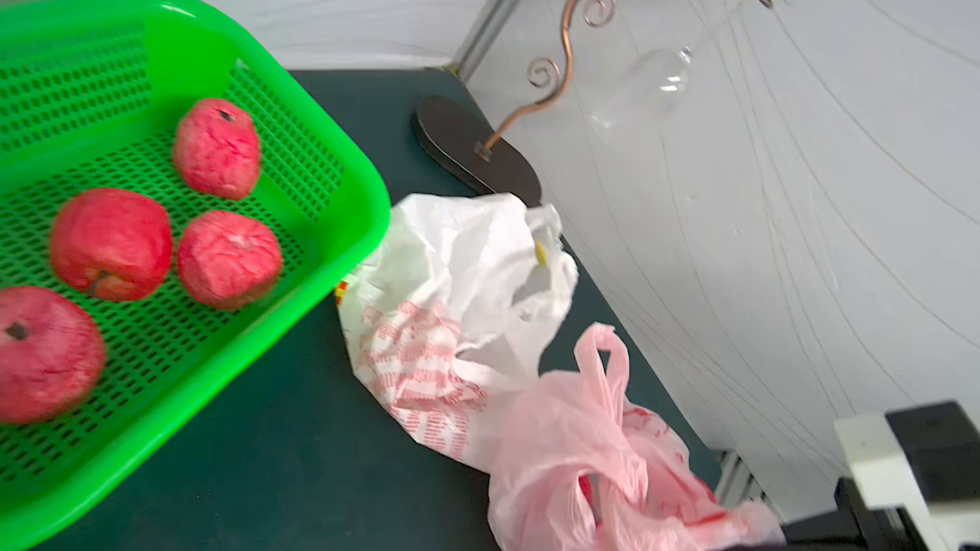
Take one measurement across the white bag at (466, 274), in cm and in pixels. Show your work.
Real span ≈ 22.8 cm
Edge pixels: (395, 417), (507, 194)
Apparent span = √((507 - 395)² + (417 - 194)²) = 250 px
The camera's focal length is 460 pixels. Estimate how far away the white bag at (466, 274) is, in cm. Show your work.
Distance = focal length × real span / apparent span = 460 × 22.8 / 250 = 42.0 cm
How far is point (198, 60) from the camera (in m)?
0.395
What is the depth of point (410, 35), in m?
0.642
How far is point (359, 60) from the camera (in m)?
0.622
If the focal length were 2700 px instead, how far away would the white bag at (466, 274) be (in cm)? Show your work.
Distance = focal length × real span / apparent span = 2700 × 22.8 / 250 = 246.2 cm
